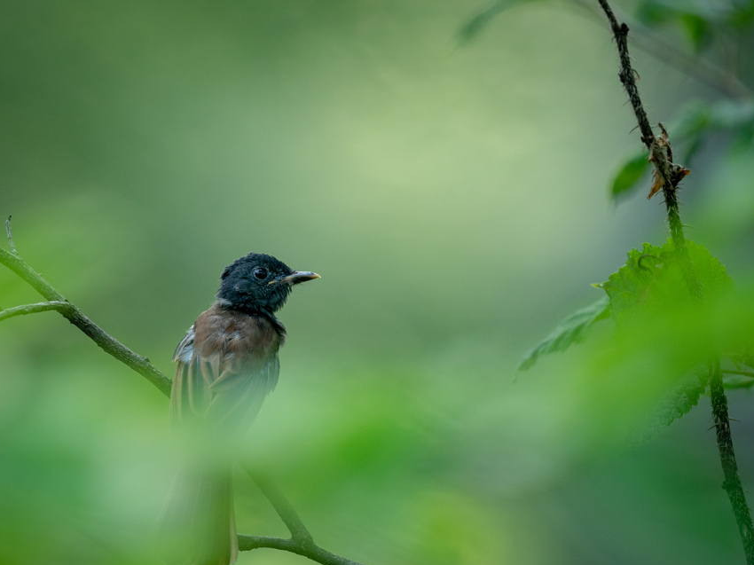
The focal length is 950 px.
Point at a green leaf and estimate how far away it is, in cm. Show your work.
Location: (661, 280)
Edge pixels: (608, 295), (723, 264)
Size in the image = √((723 − 608)² + (295 − 264)²) = 119 px
True size ≈ 6.0 cm
Distance = focal length × true size ÷ size in the image = 950 × 6.0 ÷ 119 = 47.9 cm
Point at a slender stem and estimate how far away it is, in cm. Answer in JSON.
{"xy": [742, 513], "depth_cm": 44.6}
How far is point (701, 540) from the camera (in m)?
0.574
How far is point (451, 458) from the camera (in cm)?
53.6
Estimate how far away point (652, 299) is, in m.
0.469
